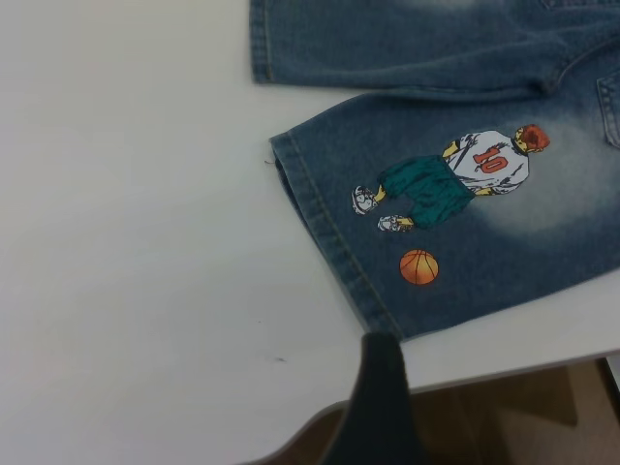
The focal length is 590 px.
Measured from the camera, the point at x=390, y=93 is 48.8 centimeters away.
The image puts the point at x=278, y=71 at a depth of 50.9 centimeters.
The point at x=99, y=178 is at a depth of 45.4 centimeters.
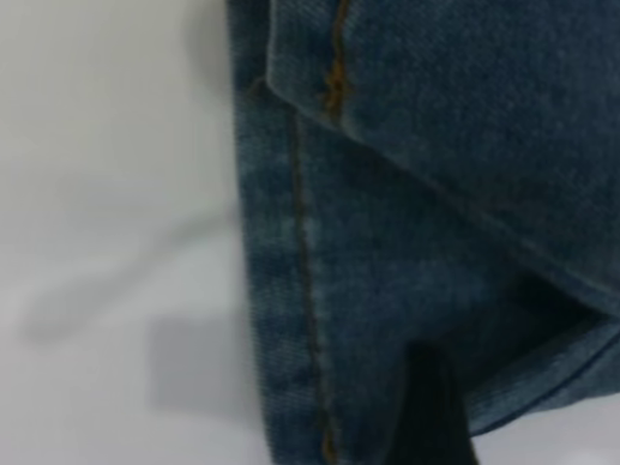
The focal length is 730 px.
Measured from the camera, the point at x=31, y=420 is 16.0 centimeters away.
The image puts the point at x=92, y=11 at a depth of 15.6 centimeters.
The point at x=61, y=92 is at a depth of 15.7 centimeters.
